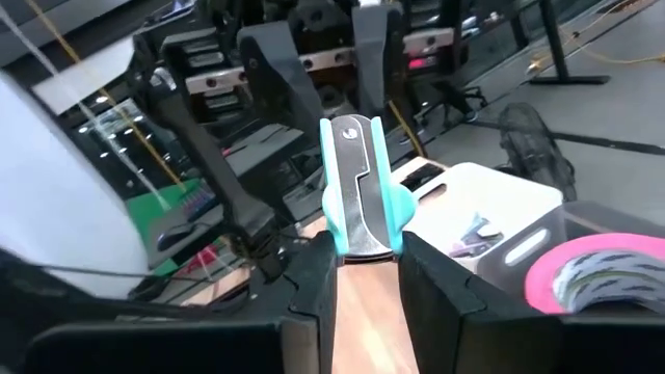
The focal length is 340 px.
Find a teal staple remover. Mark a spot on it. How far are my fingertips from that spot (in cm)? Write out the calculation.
Where the fingertips would meet: at (371, 245), depth ≈ 10.9 cm
Teal staple remover: at (368, 202), depth ≈ 10.6 cm
Ahead = object depth - fingertip depth = 10.6 - 10.9 = -0.3 cm
Right of the fingertips ≈ -0.1 cm
Down from the fingertips ≈ -1.4 cm
Straight-line distance = √(ahead² + right² + down²) = √((-0.3)² + (-0.1)² + (-1.4)²) = 1.4 cm
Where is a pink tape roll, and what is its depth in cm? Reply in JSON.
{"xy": [604, 242], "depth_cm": 28.8}
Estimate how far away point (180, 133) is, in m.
0.501
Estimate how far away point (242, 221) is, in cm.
56.7
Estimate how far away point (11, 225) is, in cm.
260.2
